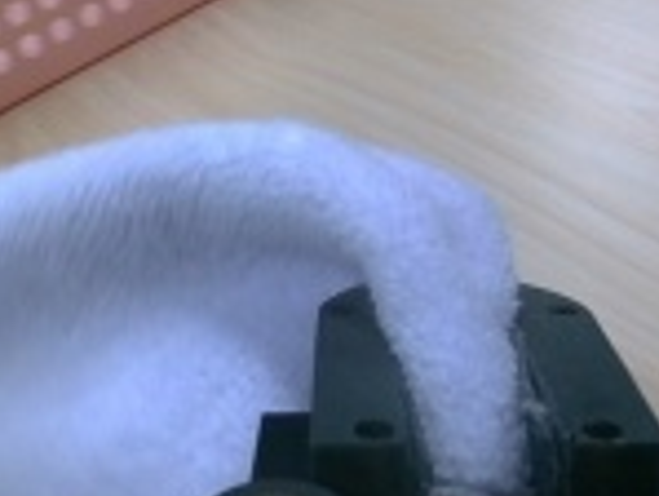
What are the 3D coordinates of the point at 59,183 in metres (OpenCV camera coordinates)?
(-0.038, -0.009, 0.137)

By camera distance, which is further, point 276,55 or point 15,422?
point 276,55

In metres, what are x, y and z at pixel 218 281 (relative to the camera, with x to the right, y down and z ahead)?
(-0.015, 0.005, 0.136)

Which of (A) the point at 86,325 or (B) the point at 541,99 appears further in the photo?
(B) the point at 541,99

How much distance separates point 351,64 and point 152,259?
0.933ft

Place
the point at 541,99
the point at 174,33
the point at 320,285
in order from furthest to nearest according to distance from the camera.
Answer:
the point at 174,33
the point at 541,99
the point at 320,285

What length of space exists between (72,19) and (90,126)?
53mm

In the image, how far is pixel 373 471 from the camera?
7.5 centimetres

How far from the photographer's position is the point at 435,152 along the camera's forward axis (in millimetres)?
352

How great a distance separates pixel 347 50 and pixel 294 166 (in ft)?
0.98

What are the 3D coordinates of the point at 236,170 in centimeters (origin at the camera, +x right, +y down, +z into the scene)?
(-1.2, -1.0, 13.0)

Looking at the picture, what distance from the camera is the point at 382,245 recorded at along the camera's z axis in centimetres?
11.3

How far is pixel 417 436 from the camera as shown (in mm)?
84

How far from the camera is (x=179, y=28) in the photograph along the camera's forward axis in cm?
45.4

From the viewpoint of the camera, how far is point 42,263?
0.14 meters

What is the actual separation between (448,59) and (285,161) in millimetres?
283

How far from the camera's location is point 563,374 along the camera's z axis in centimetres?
8.7

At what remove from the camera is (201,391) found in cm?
13.5

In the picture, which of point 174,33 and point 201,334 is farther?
point 174,33

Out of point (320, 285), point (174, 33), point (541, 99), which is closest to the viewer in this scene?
point (320, 285)

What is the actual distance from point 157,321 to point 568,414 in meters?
0.07

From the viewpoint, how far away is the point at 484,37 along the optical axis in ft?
1.33
